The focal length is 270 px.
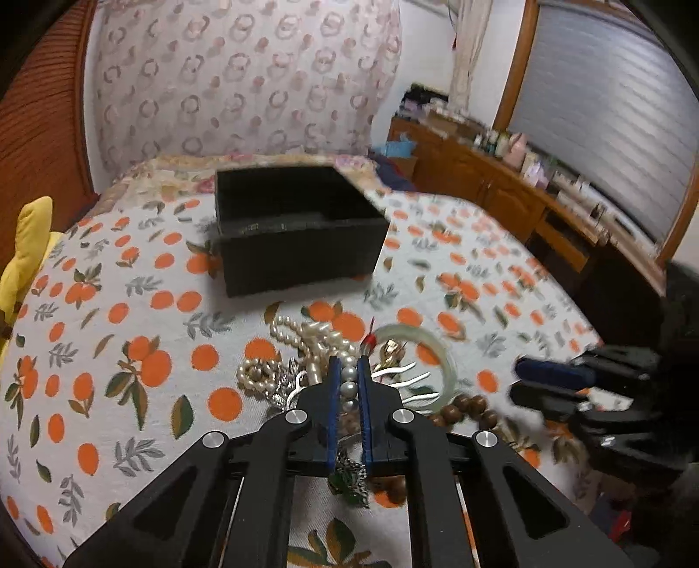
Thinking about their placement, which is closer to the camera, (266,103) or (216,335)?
(216,335)

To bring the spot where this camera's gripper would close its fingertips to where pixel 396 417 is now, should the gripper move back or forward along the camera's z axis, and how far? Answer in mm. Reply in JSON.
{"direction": "back", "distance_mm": 53}

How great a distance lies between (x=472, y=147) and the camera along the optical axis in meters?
1.444

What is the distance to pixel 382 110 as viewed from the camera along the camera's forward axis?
6.108 ft

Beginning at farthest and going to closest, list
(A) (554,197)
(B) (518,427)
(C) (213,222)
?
(A) (554,197)
(C) (213,222)
(B) (518,427)

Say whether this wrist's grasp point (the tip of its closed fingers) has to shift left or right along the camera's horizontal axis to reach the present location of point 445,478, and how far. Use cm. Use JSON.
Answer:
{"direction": "right", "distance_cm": 2.5}

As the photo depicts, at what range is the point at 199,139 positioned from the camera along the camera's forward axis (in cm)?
148.5

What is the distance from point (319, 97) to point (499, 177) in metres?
1.406

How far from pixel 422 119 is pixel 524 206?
3.603ft

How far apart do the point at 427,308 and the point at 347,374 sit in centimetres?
13.4

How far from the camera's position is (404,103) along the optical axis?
1.810 m

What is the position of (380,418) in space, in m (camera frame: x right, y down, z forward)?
(0.010, 0.039, 0.080)

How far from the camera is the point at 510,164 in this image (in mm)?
1356

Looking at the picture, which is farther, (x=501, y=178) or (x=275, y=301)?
(x=501, y=178)

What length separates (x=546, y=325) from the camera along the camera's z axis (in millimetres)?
252

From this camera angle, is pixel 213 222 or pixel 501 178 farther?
pixel 501 178

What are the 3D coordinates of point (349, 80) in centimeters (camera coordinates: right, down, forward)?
(0.1, -165.5, 155.2)

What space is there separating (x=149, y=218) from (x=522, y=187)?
1.531 meters

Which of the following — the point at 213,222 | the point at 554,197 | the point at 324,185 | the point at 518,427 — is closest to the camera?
the point at 518,427

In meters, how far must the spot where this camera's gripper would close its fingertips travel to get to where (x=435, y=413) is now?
0.076

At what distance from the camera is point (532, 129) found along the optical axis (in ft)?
4.200

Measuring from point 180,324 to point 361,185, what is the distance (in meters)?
1.097

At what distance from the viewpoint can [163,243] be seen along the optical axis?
8.63 inches

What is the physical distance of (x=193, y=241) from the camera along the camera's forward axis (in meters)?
0.229

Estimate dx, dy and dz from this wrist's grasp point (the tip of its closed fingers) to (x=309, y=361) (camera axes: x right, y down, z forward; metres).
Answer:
(-0.024, 0.004, 0.030)

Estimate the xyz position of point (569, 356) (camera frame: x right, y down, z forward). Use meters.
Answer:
(0.248, 0.066, 0.223)

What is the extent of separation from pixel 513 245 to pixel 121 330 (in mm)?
509
